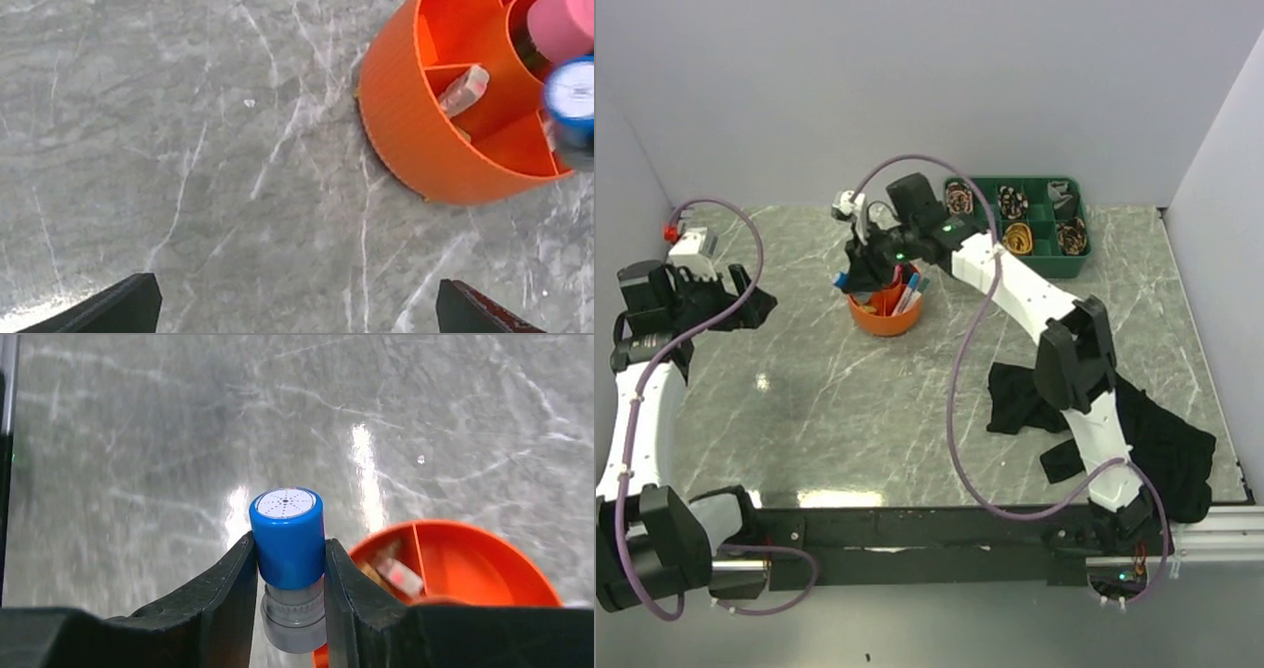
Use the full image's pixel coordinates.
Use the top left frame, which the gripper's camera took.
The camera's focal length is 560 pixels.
The lateral correction needed for the pink tube at [578, 11] is to the right.
From the look of it, the pink tube at [578, 11] is eleven inches from the camera.
